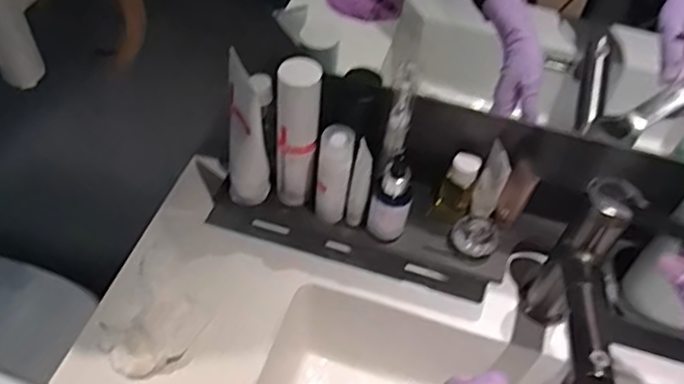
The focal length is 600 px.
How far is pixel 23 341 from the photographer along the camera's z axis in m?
1.034

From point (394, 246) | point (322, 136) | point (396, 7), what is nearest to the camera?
point (322, 136)

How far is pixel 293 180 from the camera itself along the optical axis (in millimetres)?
585

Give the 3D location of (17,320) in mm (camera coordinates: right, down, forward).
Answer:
(-554, 220, 1028)

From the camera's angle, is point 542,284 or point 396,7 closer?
point 542,284

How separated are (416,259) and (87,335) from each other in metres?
0.326

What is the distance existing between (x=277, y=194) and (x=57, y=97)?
2.603 ft

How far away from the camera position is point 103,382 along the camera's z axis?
53.4 centimetres

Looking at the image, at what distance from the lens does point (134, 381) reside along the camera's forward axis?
541 mm

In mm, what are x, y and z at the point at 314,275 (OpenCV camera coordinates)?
(-29, 87, 628)

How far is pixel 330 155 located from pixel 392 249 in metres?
0.123

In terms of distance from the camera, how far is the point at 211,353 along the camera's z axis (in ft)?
1.864

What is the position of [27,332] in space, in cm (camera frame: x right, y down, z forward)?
(-54.2, 24.3, 103.7)

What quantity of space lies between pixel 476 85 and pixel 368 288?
482 millimetres

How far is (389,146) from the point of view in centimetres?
54.7

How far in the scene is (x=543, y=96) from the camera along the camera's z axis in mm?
968

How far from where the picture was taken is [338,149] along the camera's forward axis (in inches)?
21.47

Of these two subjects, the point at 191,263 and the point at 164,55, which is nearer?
the point at 191,263

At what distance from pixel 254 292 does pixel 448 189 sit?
0.735 ft

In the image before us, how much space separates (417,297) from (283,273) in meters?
0.143

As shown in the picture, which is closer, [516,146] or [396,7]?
[516,146]

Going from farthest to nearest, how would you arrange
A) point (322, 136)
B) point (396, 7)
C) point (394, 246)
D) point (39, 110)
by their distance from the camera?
point (39, 110)
point (396, 7)
point (394, 246)
point (322, 136)

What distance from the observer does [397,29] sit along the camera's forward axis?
0.951 meters
